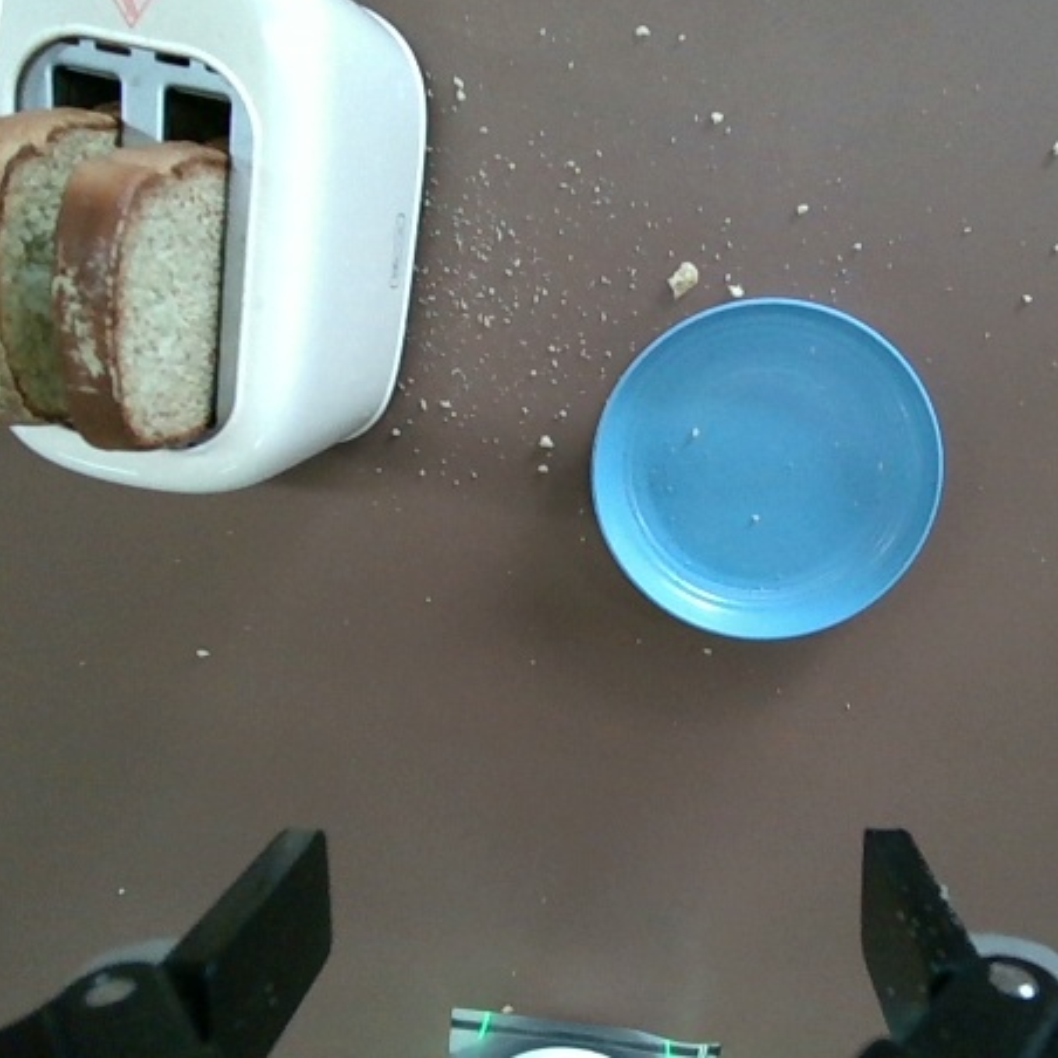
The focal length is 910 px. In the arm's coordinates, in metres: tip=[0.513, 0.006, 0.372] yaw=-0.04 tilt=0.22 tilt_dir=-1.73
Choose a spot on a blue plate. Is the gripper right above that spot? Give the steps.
Blue plate: at (771, 459)
Where the gripper would land: (654, 421)
Gap right in the picture ≈ 0.067 m
Gap up in the picture ≈ -0.023 m
Picture right, in the arm's axes = (cos(yaw), sin(yaw)) = (cos(-0.04), sin(-0.04)) = (0.999, -0.040)
Picture up, in the arm's axes = (-sin(yaw), cos(yaw)) = (0.040, 0.999)
Move = gap right · picture right + gap up · picture up = 0.067 · (0.999, -0.040) + (-0.023) · (0.040, 0.999) = (0.066, -0.026) m
Goal = tip + move = (0.513, 0.006) + (0.066, -0.026) = (0.579, -0.020) m
Length of the move = √(0.066² + (-0.026)²) = 0.071 m
Lined up (within 0.02 m)? 0.071 ≥ 0.02, so no
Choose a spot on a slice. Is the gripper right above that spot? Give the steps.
Slice: at (146, 209)
Where the gripper would land: (654, 421)
Gap right in the picture ≈ -0.158 m
Gap up in the picture ≈ 0.117 m
Picture right, in the arm's axes = (cos(yaw), sin(yaw)) = (cos(-0.04), sin(-0.04)) = (0.999, -0.040)
Picture up, in the arm's axes = (-sin(yaw), cos(yaw)) = (0.040, 0.999)
Move = gap right · picture right + gap up · picture up = -0.158 · (0.999, -0.040) + 0.117 · (0.040, 0.999) = (-0.153, 0.123) m
Goal = tip + move = (0.513, 0.006) + (-0.153, 0.123) = (0.360, 0.129) m
Length of the move = √((-0.153)² + 0.123²) = 0.196 m
Lined up (within 0.02 m)? 0.196 ≥ 0.02, so no
